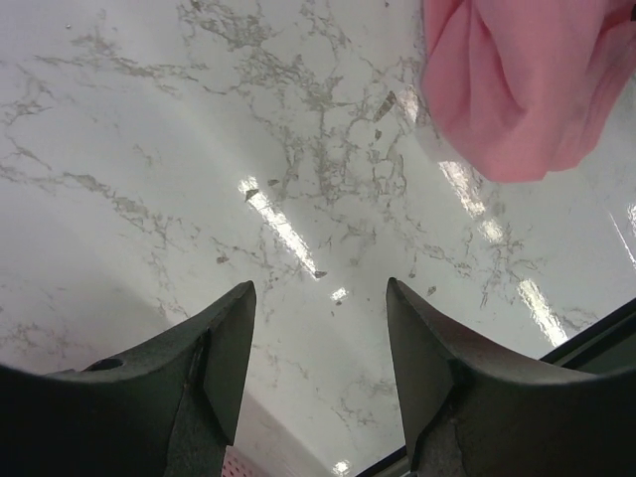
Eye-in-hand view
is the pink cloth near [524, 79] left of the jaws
No.
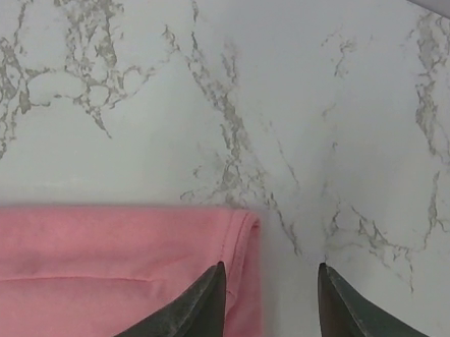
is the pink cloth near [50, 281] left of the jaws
Yes.
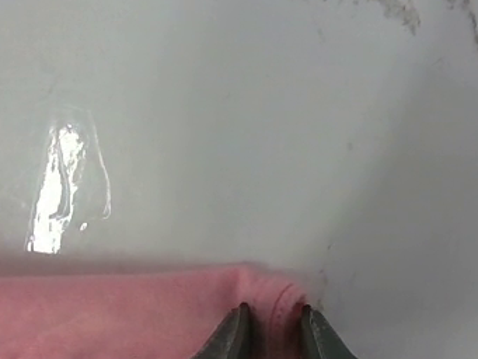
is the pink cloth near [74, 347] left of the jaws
Yes.
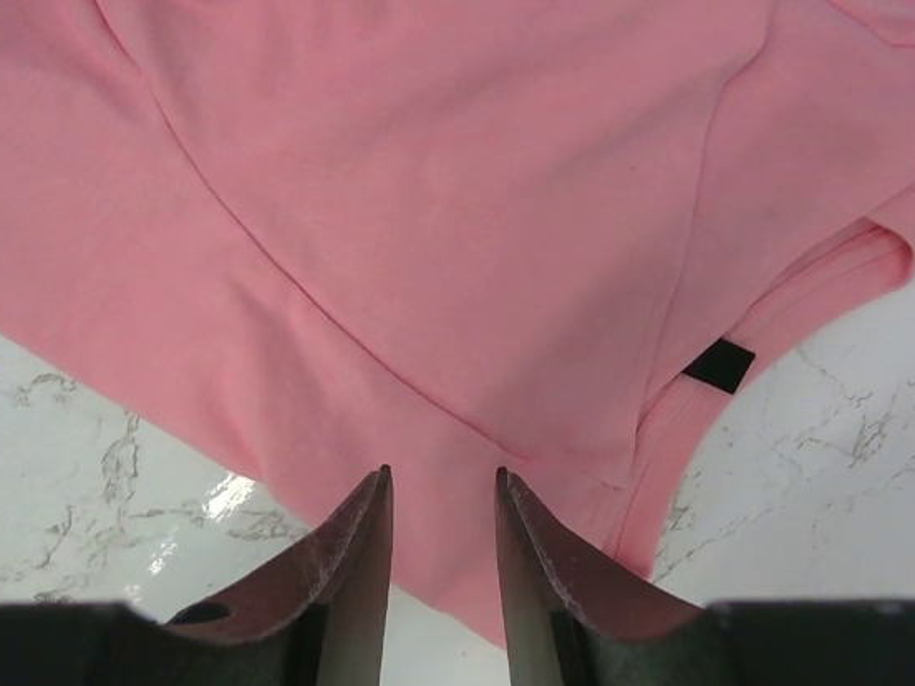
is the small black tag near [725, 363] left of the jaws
No.
